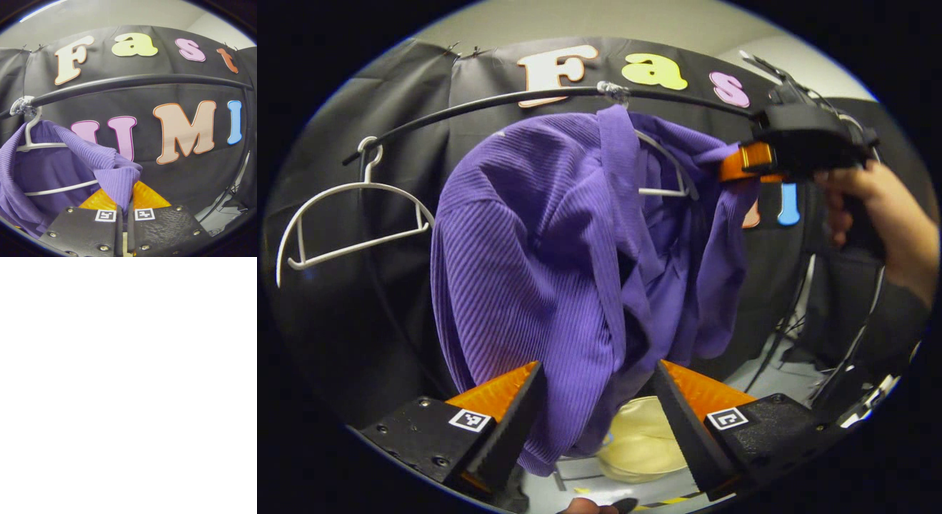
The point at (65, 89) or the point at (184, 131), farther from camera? The point at (184, 131), I'd say.
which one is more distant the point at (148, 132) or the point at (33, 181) The point at (148, 132).
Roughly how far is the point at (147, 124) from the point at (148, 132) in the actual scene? Best guess: 41 mm.
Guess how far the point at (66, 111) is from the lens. Around 497 mm.
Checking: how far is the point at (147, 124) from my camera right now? 486 mm, roughly.
